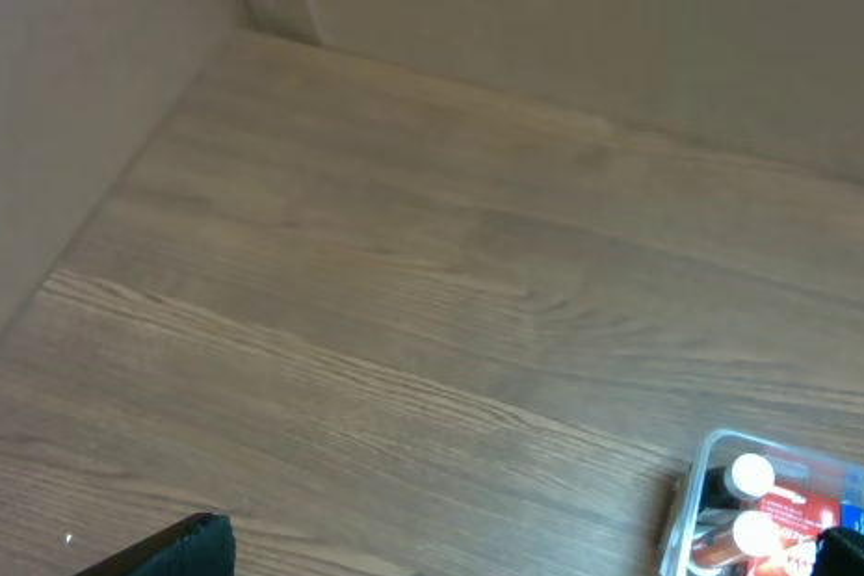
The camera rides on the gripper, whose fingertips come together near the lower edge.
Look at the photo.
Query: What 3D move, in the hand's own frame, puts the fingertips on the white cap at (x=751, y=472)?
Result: 6.4 in right, 7.9 in down, 10.5 in forward
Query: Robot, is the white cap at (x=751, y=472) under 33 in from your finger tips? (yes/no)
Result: yes
